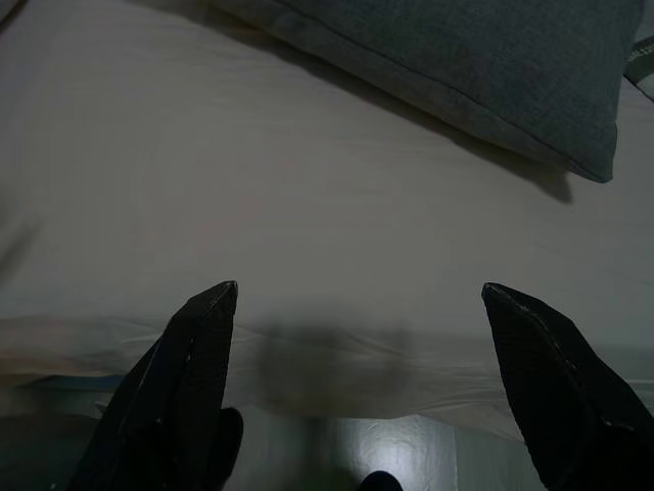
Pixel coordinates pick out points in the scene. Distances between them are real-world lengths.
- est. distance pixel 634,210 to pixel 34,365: 493mm
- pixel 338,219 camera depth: 309mm
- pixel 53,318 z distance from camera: 284mm
